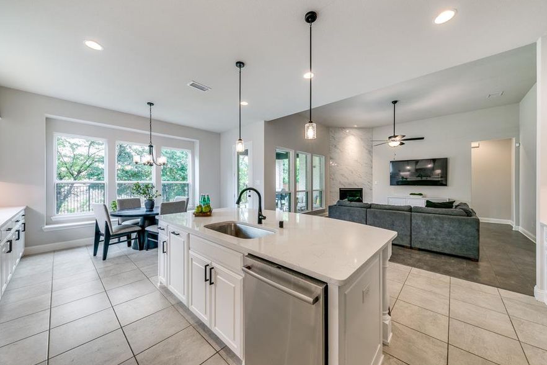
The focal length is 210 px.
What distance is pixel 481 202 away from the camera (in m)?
6.51

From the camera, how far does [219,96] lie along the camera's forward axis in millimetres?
3629

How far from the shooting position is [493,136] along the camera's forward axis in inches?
215

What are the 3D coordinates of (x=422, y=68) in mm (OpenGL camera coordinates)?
(1952, 1486, -2685)

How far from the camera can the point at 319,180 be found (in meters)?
7.20

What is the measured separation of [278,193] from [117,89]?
414 centimetres

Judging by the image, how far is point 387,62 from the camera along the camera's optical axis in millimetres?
2559

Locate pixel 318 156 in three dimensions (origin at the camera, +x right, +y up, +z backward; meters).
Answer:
(1.55, 0.90, -7.07)

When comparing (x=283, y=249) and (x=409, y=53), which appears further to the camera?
(x=409, y=53)

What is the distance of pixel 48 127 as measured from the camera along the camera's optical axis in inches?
157

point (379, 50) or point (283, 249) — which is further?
point (379, 50)

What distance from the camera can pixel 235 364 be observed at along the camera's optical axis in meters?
1.50

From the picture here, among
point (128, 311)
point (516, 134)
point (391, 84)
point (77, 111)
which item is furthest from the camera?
point (516, 134)

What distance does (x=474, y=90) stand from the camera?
14.2ft

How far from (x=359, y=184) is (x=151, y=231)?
656cm

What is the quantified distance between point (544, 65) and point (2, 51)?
19.7 ft

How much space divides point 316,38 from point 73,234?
541 cm

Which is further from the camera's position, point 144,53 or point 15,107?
point 15,107

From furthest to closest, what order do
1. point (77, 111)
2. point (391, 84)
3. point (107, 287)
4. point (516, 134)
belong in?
point (516, 134)
point (77, 111)
point (391, 84)
point (107, 287)

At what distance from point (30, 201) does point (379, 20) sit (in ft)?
19.0

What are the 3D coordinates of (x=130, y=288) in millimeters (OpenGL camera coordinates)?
(-1726, -1287, -2503)

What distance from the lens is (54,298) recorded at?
2.29 metres

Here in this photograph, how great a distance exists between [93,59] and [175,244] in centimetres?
249
